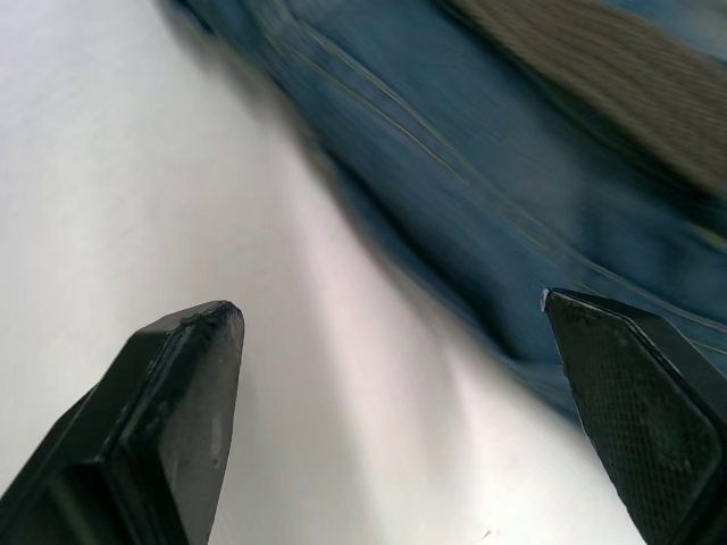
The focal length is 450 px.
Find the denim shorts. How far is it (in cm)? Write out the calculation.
Pixel: (489, 187)
Endpoints: (392, 255), (547, 88)
Size in the image = √((547 - 392)² + (255 - 88)²) = 228 px
Actual size ≈ 7.1 cm
Distance = focal length × actual size / size in the image = 450 × 7.1 / 228 = 14.0 cm
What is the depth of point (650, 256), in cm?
13.5
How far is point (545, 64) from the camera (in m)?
0.137
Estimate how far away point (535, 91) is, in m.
0.139
